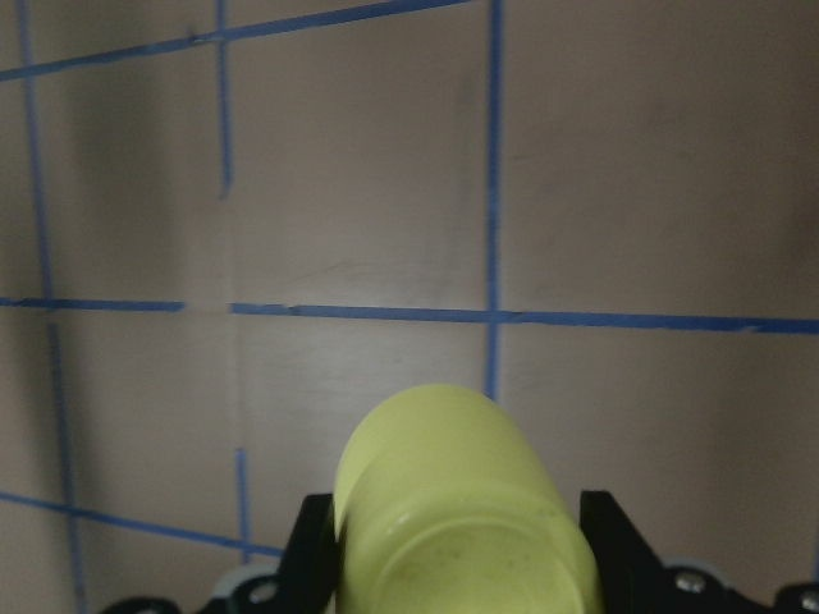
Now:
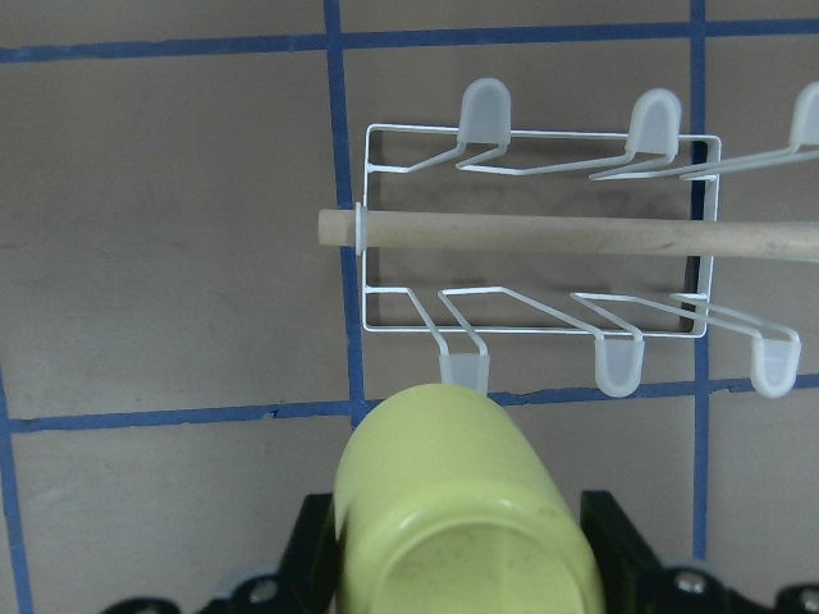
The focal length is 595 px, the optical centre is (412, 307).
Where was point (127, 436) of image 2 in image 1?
[604, 336]
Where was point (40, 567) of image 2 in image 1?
hidden
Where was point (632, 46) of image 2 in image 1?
out of view
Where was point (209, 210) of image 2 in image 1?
[718, 121]
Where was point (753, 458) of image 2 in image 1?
out of view
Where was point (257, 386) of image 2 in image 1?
[745, 300]
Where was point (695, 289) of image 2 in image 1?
out of view
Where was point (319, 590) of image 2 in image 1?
on the gripper
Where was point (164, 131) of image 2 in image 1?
[682, 43]
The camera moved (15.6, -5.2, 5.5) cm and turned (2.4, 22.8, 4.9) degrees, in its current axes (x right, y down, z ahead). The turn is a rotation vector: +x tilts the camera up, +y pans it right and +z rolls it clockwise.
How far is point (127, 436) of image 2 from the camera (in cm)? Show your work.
In image 1: (604, 336)
Lens distortion: small
With the camera's turn undone = (604, 336) rotated by (-2.4, -22.8, -4.9) degrees = (364, 354)
Shift in x = 364 - 127 = 237 px
Pixels from centre = 364 - 412 = -48 px
Depth = (focal length * move right - pixels from centre * move ahead) / shift = (595 * 15.6 - (-48) * 5.5) / 237 = (9282 - (-264)) / 237 = 9546 / 237 = 40.3 cm
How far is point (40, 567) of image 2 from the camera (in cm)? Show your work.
In image 1: hidden, so can't triangulate
Depth ≈ 41.0 cm
